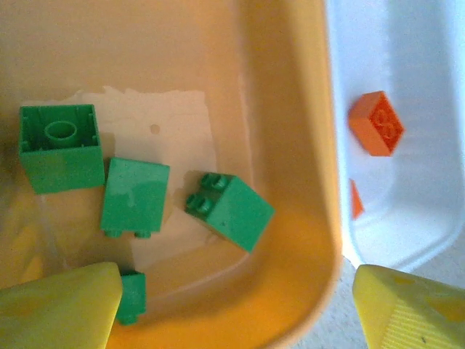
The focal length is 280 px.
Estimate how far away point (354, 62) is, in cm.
24.2
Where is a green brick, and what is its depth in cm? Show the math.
Position in the image: (227, 203)
Edge pixels: (200, 187), (264, 228)
Size in pixels = √((264 − 200)² + (228 − 187)²) = 76 px
Physical size ≈ 4.7 cm
Depth = focal length × physical size ÷ size in pixels = 280 × 4.7 ÷ 76 = 17.3 cm
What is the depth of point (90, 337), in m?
0.076
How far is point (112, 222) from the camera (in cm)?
14.5
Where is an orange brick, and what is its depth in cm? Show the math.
Position in the image: (375, 123)
Edge pixels: (360, 97), (391, 154)
Size in pixels = √((391 − 360)² + (154 − 97)²) = 65 px
Physical size ≈ 5.5 cm
Depth = focal length × physical size ÷ size in pixels = 280 × 5.5 ÷ 65 = 23.7 cm
